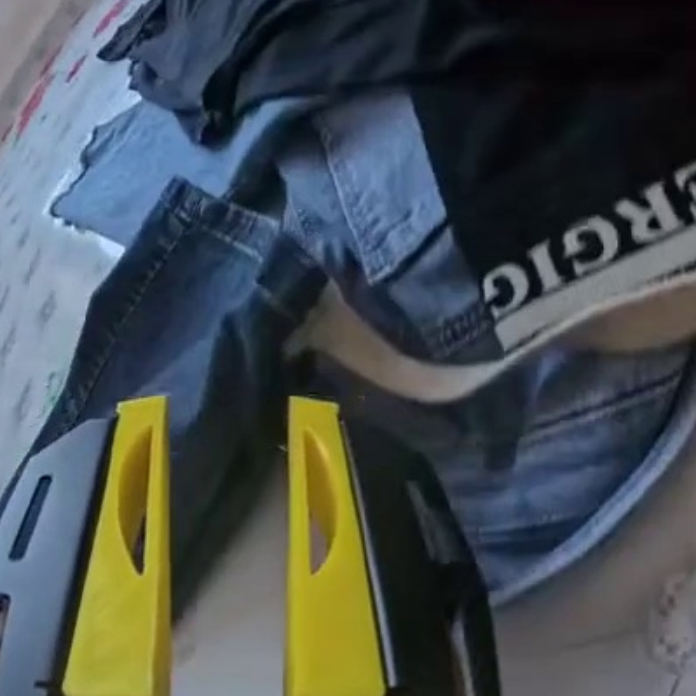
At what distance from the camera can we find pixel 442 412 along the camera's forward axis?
0.221 m

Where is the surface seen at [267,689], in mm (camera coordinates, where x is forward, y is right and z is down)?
(224, -33, 183)

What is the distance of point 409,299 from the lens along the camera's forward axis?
22.6cm

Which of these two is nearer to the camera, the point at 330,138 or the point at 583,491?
the point at 583,491

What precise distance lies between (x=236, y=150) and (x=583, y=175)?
0.826 ft

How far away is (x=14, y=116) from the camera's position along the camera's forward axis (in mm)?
1406

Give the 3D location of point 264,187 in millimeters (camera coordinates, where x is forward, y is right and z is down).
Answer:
(348, -56, -117)

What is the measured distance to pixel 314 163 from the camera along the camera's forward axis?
291mm

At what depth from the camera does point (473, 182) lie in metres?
0.192

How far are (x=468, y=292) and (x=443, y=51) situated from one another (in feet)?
0.351

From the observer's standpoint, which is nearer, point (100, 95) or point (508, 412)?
point (508, 412)

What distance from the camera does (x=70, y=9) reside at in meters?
1.445

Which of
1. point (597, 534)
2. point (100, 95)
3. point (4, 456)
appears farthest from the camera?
point (100, 95)

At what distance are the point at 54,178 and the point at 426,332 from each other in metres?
0.832

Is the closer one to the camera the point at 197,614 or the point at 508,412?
the point at 508,412

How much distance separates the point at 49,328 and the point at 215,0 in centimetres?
43.9

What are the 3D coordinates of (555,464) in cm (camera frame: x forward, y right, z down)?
(18.3, 8.1, 4.1)

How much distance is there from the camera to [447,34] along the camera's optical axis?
203 millimetres

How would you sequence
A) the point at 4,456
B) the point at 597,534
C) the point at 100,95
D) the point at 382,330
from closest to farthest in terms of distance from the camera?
the point at 597,534
the point at 382,330
the point at 4,456
the point at 100,95

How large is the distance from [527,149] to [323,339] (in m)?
0.131

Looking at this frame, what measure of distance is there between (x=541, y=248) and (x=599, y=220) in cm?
2.2

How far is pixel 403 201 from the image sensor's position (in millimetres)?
229

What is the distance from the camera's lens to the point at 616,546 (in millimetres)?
170
